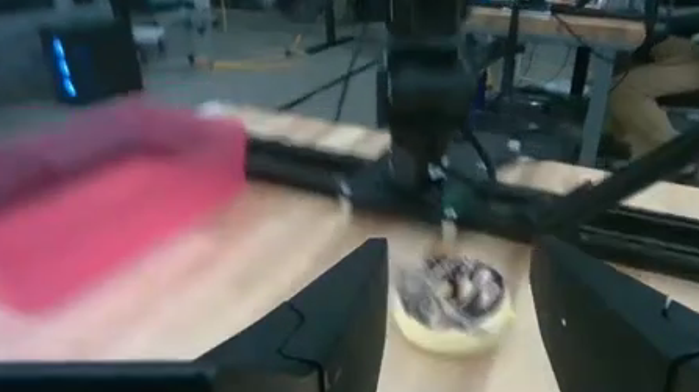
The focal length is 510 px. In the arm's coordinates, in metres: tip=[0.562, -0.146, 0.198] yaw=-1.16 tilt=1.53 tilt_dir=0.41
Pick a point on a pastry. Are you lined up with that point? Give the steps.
Pastry: pixel (451, 300)
Where the gripper would land if lowered straight down: below the image
Gap right in the image ≈ 0.018 m
Gap up in the image ≈ 0.205 m
Image right, in the arm's axes = (cos(yaw), sin(yaw)) = (cos(-1.16), sin(-1.16)) = (0.399, -0.917)
Image up, in the arm's axes = (-sin(yaw), cos(yaw)) = (0.917, 0.399)
Move = gap right × image right + gap up × image up = 0.018 × (0.399, -0.917) + 0.205 × (0.917, 0.399) = (0.195, 0.065) m
New position = tip + move = (0.562, -0.146) + (0.195, 0.065) = (0.757, -0.081) m
Distance to move = √(0.195² + 0.065²) = 0.206 m
Lined up (within 0.02 m)? 0.206 ≥ 0.02, so no
